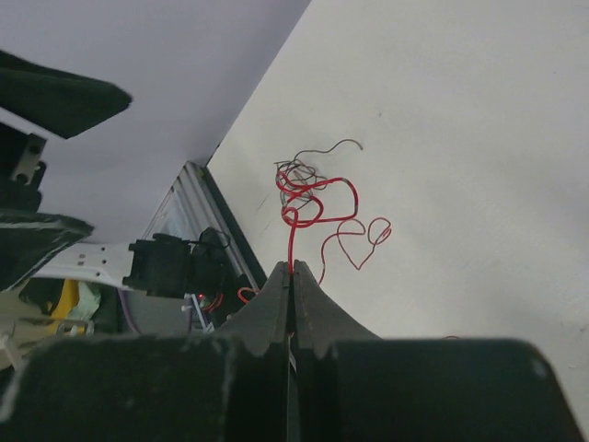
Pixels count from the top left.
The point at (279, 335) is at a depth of 0.075 m.
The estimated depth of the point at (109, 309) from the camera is 0.835 m.
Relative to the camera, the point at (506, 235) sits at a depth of 0.319 m.
